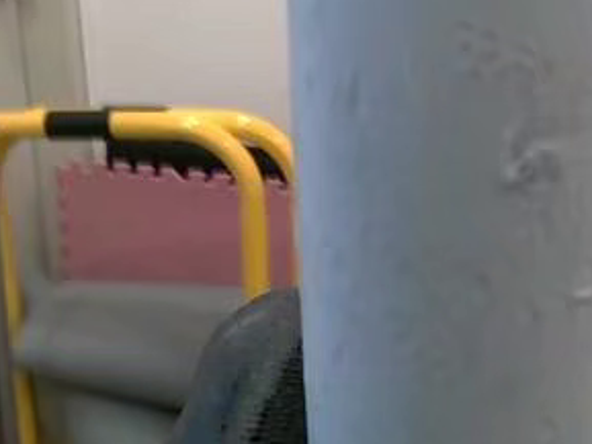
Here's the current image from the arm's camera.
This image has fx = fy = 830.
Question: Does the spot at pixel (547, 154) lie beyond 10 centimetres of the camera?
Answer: No

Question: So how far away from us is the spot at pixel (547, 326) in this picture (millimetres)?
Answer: The spot at pixel (547, 326) sits about 58 millimetres away.

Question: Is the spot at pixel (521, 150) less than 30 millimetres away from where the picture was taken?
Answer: No

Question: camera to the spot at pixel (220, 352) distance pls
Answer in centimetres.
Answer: Close to 7.6 centimetres.

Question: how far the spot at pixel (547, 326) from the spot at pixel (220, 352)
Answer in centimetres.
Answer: Around 3.0 centimetres.

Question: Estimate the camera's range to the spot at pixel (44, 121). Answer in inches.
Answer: Roughly 47.6 inches.

